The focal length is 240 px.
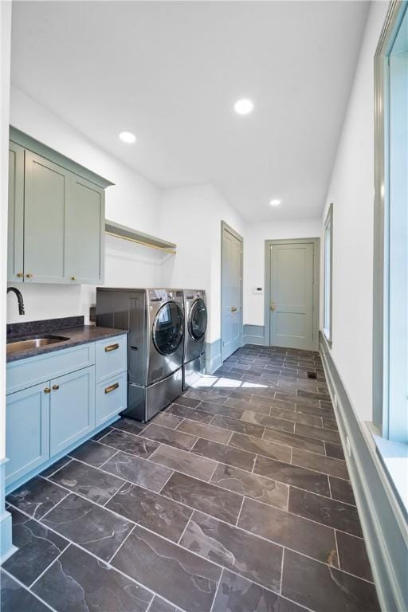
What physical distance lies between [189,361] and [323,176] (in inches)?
118

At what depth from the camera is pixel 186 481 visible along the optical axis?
1.59 meters

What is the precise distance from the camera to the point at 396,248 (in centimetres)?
100

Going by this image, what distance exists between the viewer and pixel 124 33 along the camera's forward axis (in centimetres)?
149

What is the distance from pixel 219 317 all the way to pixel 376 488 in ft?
9.43

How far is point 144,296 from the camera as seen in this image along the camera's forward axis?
87.2 inches

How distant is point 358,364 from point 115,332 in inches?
73.7

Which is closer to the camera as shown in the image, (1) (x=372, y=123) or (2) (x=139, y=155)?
(1) (x=372, y=123)

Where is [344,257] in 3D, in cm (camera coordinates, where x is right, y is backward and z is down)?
(117, -203, -40)

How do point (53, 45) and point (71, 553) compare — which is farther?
point (53, 45)

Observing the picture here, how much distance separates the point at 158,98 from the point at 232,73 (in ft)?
2.05

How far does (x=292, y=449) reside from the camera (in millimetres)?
1937

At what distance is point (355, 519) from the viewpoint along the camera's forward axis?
4.39ft

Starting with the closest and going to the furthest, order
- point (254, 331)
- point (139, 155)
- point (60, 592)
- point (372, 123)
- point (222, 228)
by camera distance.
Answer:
point (60, 592) → point (372, 123) → point (139, 155) → point (222, 228) → point (254, 331)

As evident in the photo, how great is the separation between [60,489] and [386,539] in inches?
67.1

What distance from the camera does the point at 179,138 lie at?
8.23ft

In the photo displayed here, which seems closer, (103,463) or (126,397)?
(103,463)

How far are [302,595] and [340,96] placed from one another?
3.06 meters

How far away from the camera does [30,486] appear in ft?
5.01

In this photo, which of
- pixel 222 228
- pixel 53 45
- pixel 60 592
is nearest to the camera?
pixel 60 592

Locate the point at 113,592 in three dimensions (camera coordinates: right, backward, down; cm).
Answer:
(-37, -100, 118)

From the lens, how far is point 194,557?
3.73 ft

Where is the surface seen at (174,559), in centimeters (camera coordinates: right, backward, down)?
(-13, -113, 118)
